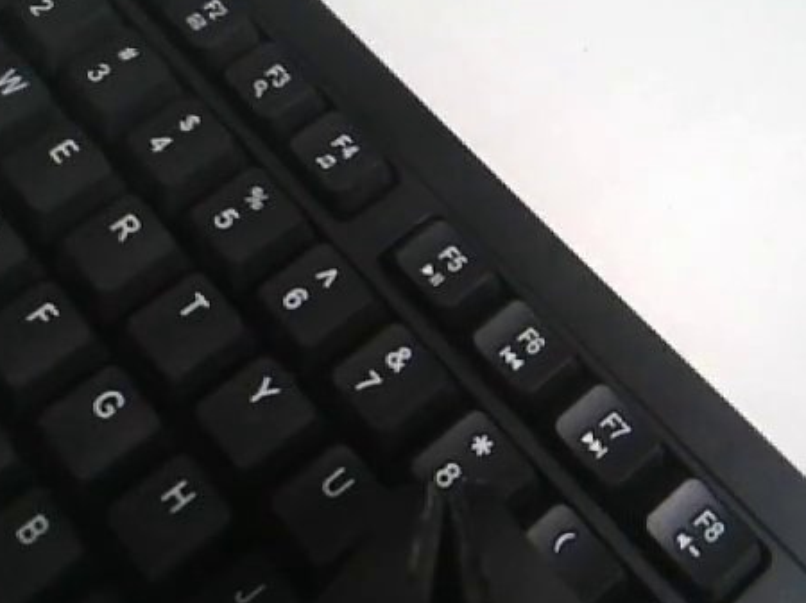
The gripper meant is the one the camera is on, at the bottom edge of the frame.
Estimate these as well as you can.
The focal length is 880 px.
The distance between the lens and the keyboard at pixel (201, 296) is 0.140 m.
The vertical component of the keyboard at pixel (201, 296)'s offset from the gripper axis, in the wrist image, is 0.032 m up.
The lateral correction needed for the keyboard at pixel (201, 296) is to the left.
